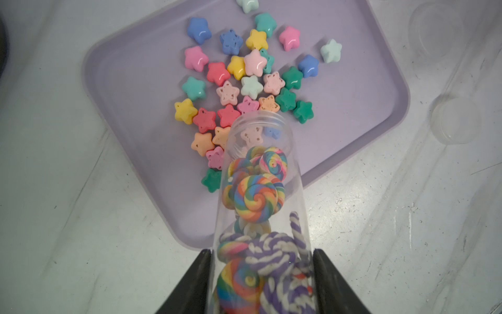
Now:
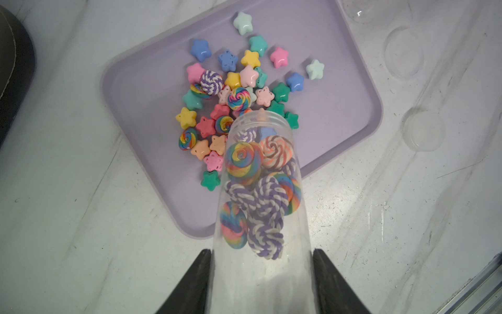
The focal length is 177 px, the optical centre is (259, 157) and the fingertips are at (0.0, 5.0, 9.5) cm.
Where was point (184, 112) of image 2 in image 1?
[182, 102]
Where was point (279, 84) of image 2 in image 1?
[290, 68]
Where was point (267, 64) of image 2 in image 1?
[276, 46]
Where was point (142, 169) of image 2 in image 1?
[133, 170]
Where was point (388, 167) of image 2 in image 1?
[415, 163]
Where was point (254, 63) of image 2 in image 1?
[260, 45]
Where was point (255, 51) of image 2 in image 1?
[262, 31]
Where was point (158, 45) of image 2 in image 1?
[150, 25]
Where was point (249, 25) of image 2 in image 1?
[254, 1]
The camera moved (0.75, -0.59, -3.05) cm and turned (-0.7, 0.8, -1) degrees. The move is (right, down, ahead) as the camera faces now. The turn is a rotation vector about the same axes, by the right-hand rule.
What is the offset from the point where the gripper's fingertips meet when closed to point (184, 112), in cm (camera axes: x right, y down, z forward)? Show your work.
Match in image 1: (182, 102)
Lens distortion: small
With the camera's turn undone = (182, 102) rotated by (0.7, -0.8, 1) degrees = (180, 98)
Parallax in y = 98 - 112 = -14 px
Pixels from centre = 98 - 157 = -59 px
Depth = (focal length · move down - pixels from centre · move ahead) / parallax = (177 · (-0.59) - (-59) · (-3.05)) / (-14) = (-104.43 - 179.95) / (-14) = -284.38 / (-14) = 20.3 cm
Right of the camera ≈ -8.6 cm
Down from the camera ≈ -4.9 cm
Offset = (right, down, depth) - fingertips = (-8.6, -4.9, 20.3) - (0.0, 5.0, 9.5) = (-8.6, -9.9, 10.8) cm
Between the fingers? no
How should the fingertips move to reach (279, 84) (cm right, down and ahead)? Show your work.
Match in image 1: (290, 68)
Lens distortion: small
With the camera's turn undone = (290, 68) rotated by (0.7, -0.8, 1) degrees = (289, 66)
Parallax in y = 66 - 84 = -18 px
Pixels from centre = 66 - 157 = -91 px
Depth = (focal length · move down - pixels from centre · move ahead) / parallax = (177 · (-0.59) - (-91) · (-3.05)) / (-18) = (-104.43 - 277.55) / (-18) = -381.98 / (-18) = 21.2 cm
Right of the camera ≈ 2.3 cm
Down from the camera ≈ -8.2 cm
Offset = (right, down, depth) - fingertips = (2.3, -8.2, 21.2) - (0.0, 5.0, 9.5) = (2.3, -13.2, 11.7) cm
Between the fingers? no
